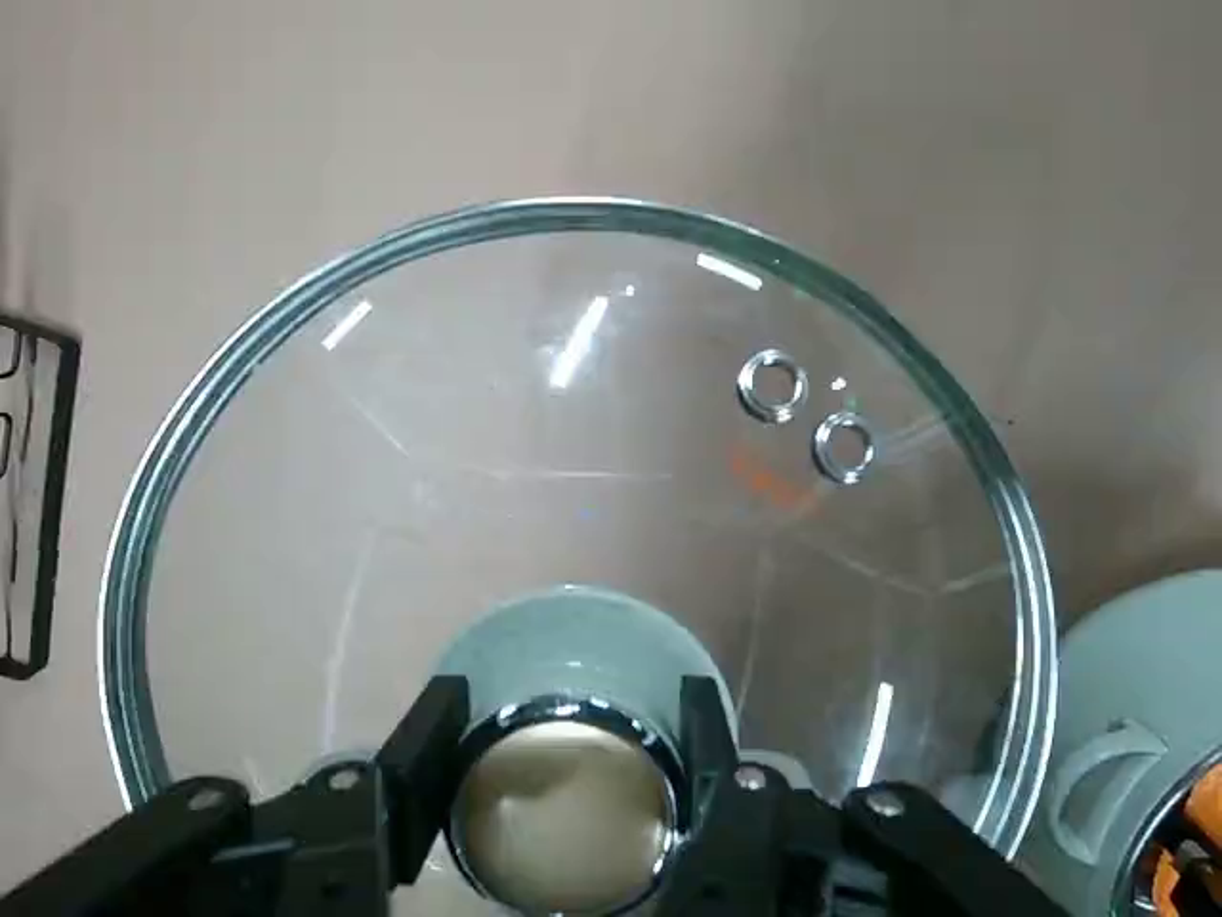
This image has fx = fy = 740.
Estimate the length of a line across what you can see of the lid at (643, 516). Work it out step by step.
Actual size ≈ 19.2 cm
Edge pixels: (133, 486), (1040, 540)
Size in the image = √((1040 - 133)² + (540 - 486)²) = 909 px
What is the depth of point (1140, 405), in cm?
42.4
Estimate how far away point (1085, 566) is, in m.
0.45
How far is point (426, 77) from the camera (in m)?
0.39
